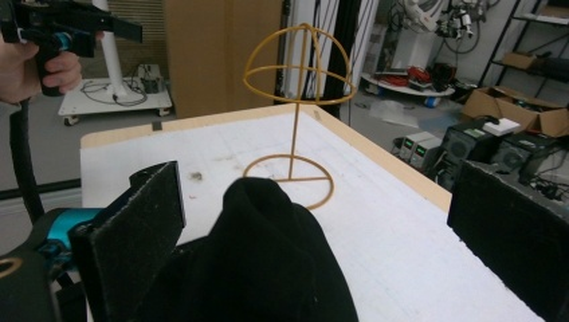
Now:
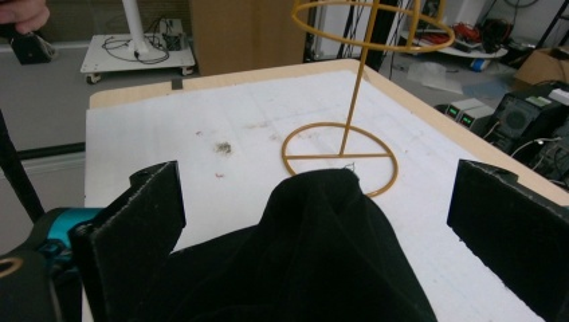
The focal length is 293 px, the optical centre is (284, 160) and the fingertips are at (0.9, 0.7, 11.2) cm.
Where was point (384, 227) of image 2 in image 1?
[312, 226]
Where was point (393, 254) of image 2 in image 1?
[319, 244]
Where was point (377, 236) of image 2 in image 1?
[304, 230]
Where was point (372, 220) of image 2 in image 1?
[300, 220]
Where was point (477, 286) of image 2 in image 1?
[387, 270]
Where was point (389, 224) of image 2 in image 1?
[319, 226]
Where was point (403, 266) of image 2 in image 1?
[325, 253]
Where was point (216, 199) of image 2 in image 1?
[190, 214]
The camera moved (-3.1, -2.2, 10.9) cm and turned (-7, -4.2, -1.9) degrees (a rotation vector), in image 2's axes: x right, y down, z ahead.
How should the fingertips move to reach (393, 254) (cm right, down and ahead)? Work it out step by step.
Same point in image 1: (319, 244)
Lens distortion: small
With the camera's turn undone = (319, 244) rotated by (7, 4.2, 1.9) degrees = (338, 209)
Disparity in x = 338 − 393 = -55 px
Pixels from centre = 338 − 284 = 54 px
Depth = (focal length × move right − pixels from centre × move ahead) ÷ disparity = (293 × (-3.1) − 54 × 10.9) ÷ (-55) = (-908.3 − 588.6) ÷ (-55) = -1496.9 ÷ (-55) = 27.2 cm
Right of the camera = (x − centre x) × depth ÷ focal length = (393 − 284) × 27.2 ÷ 293 = 10.1 cm
Down from the camera = (y − centre y) × depth ÷ focal length = (254 − 160) × 27.2 ÷ 293 = 8.7 cm
From the fingertips = (right, down, depth) − fingertips = (10.1, 8.7, 27.2) − (0.9, 0.7, 11.2) = (9.2, 8.0, 16.0) cm
Between the fingers? no
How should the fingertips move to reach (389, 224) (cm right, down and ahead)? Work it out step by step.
Same point in image 1: (319, 226)
Lens distortion: small
With the camera's turn undone = (319, 226) rotated by (7, 4.2, 1.9) degrees = (339, 191)
Disparity in x = 339 − 389 = -50 px
Pixels from centre = 339 − 284 = 55 px
Depth = (focal length × move right − pixels from centre × move ahead) ÷ disparity = (293 × (-3.1) − 55 × 10.9) ÷ (-50) = (-908.3 − 599.5) ÷ (-50) = -1507.8 ÷ (-50) = 30.2 cm
Right of the camera = (x − centre x) × depth ÷ focal length = (389 − 284) × 30.2 ÷ 293 = 10.8 cm
Down from the camera = (y − centre y) × depth ÷ focal length = (224 − 160) × 30.2 ÷ 293 = 6.6 cm
From the fingertips = (right, down, depth) − fingertips = (10.8, 6.6, 30.2) − (0.9, 0.7, 11.2) = (9.9, 5.9, 19.0) cm
Between the fingers? no
